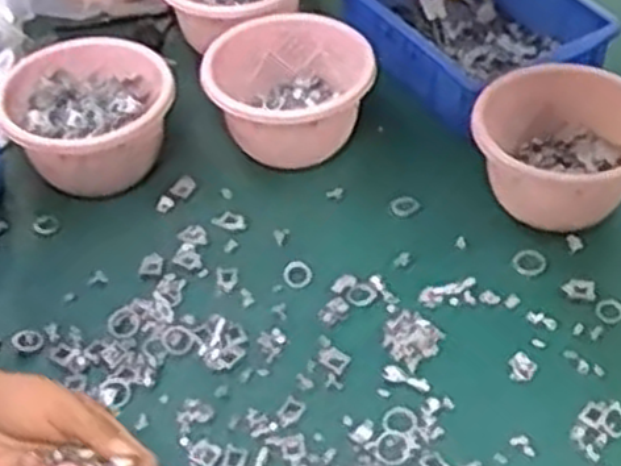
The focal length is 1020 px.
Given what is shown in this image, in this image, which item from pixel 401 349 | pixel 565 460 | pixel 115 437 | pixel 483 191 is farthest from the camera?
pixel 483 191

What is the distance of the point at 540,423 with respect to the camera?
721 mm

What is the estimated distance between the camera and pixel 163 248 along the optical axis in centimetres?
84.5

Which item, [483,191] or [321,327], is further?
[483,191]

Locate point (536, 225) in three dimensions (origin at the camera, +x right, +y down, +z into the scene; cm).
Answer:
(18.5, -0.6, 83.1)

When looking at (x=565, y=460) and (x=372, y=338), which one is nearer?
(x=565, y=460)

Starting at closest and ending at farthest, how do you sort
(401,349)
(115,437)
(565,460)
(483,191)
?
1. (115,437)
2. (565,460)
3. (401,349)
4. (483,191)

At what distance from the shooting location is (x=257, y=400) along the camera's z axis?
29.28 inches

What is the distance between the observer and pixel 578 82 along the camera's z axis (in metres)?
0.86

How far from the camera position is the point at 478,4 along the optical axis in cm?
103.2

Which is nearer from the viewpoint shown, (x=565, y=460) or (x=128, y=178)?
(x=565, y=460)

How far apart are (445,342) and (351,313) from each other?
0.08 metres

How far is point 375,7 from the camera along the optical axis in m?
1.01

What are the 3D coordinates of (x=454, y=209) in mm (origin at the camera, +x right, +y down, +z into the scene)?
(124, -20, 873)

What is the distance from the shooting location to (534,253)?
0.83 meters

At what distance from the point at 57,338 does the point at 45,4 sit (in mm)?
474

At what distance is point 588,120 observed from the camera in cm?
87.7

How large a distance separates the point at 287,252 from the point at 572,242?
236 millimetres

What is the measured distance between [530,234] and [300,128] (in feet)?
0.69

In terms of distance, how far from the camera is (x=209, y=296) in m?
0.81

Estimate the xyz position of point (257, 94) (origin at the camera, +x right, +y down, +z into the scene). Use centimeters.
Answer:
(-4.9, -12.7, 94.2)

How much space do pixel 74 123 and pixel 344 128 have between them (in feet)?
0.76

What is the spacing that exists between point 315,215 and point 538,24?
32.7cm
